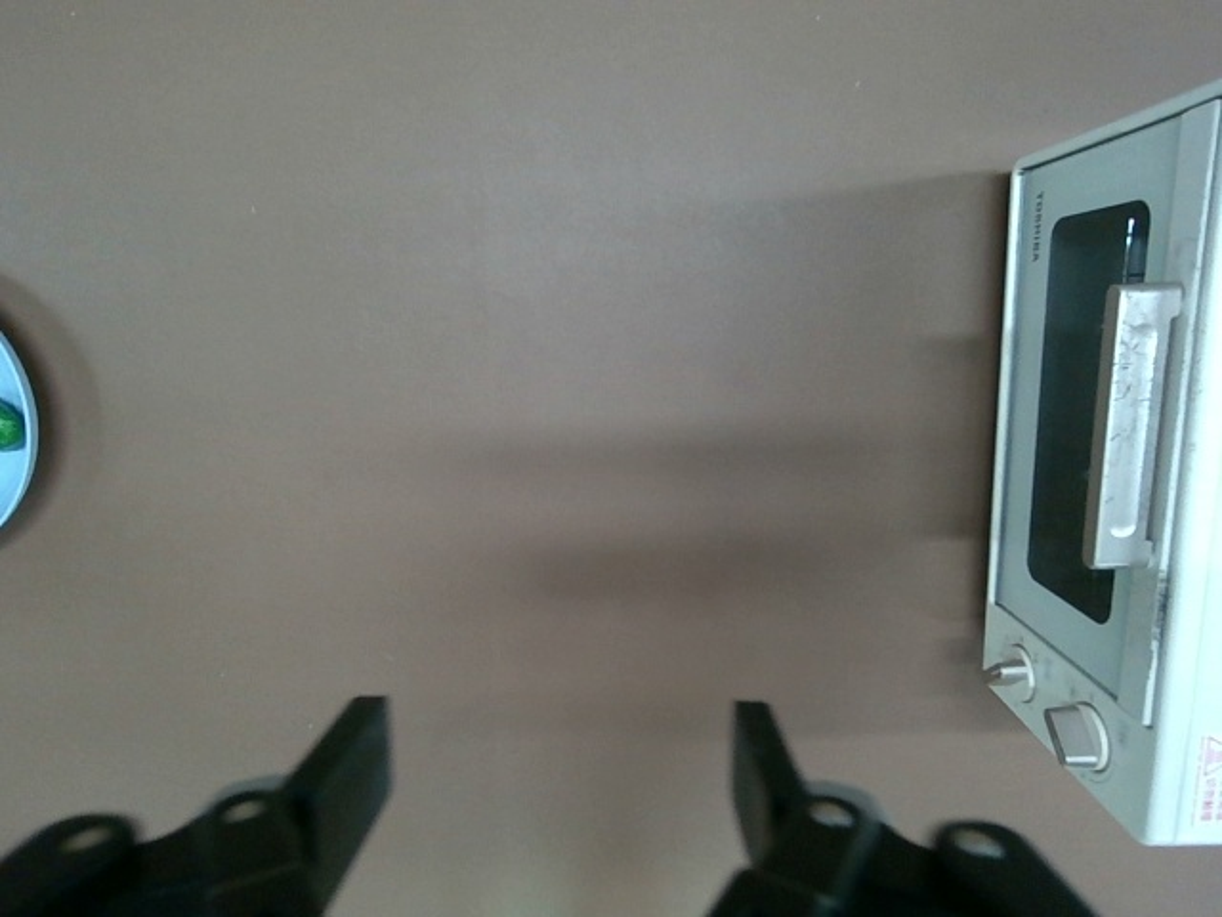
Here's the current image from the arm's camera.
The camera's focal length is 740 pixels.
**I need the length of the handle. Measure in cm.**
13.4 cm

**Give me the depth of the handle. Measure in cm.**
33.9 cm

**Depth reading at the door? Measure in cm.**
42.1 cm

